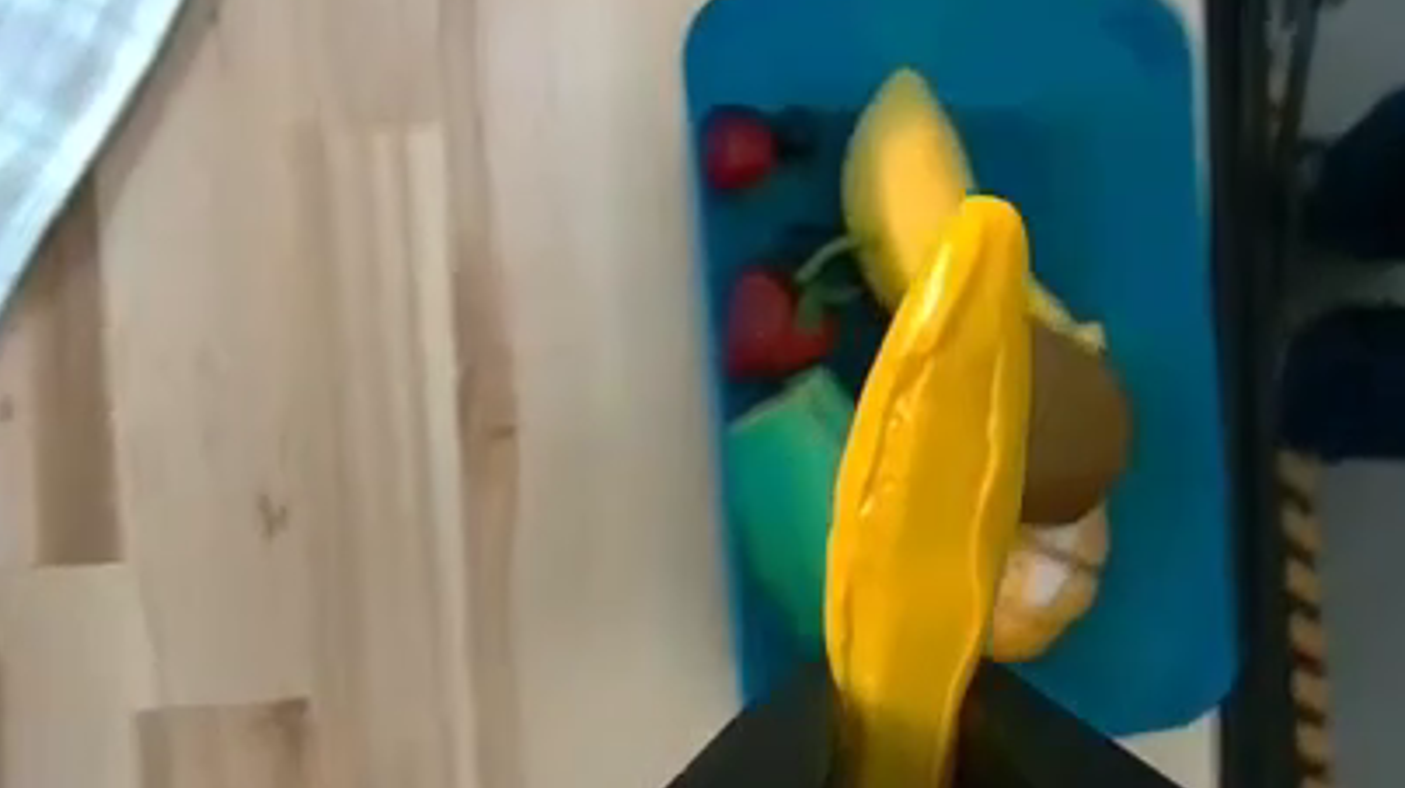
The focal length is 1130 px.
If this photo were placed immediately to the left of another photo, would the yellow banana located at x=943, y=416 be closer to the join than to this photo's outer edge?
Yes.
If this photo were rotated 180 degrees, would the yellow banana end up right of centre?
No.
